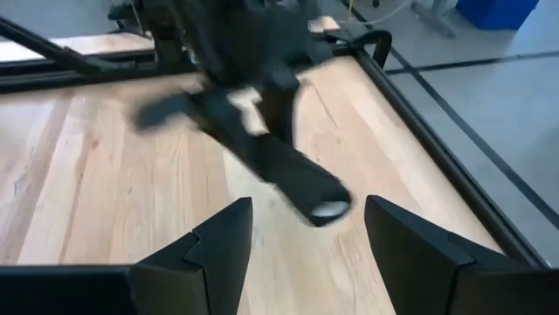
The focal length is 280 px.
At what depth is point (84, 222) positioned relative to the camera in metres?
0.333

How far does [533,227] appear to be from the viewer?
51.03 inches

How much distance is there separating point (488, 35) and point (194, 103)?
328.2 centimetres

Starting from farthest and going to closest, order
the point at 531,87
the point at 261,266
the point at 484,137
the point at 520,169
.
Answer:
1. the point at 531,87
2. the point at 484,137
3. the point at 520,169
4. the point at 261,266

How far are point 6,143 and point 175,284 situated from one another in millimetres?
531

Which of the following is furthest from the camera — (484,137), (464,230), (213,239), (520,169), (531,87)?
(531,87)

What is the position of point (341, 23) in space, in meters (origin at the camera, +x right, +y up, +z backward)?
(0.568, 1.267, -2.617)

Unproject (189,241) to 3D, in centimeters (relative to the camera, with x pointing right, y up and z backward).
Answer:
(-2.2, -2.0, -6.9)

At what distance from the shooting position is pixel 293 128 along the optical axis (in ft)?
0.859

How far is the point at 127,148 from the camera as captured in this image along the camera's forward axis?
41.1cm

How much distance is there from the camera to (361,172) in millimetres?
395

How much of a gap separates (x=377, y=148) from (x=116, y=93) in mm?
450

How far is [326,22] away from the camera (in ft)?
2.198

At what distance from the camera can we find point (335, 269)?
306mm

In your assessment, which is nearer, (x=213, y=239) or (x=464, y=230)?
(x=213, y=239)

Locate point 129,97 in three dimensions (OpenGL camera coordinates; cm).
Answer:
(-26.1, 10.6, -48.4)

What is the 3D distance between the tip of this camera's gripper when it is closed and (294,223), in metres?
0.240

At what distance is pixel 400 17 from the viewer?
2744mm

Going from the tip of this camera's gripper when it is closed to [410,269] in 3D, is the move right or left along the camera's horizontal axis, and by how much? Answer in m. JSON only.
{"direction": "right", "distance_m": 0.024}

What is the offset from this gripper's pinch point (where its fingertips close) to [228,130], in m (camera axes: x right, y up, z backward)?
(-0.050, 0.040, -0.104)

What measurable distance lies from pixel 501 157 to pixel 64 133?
6.434 feet

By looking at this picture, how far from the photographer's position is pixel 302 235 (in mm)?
332

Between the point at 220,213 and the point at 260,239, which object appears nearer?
the point at 220,213

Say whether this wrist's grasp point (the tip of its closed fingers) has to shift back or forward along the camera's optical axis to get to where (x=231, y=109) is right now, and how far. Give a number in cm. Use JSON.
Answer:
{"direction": "forward", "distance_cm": 10.3}

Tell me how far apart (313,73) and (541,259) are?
42.9 centimetres

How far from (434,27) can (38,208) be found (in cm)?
316.9

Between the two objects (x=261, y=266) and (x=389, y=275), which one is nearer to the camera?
(x=389, y=275)
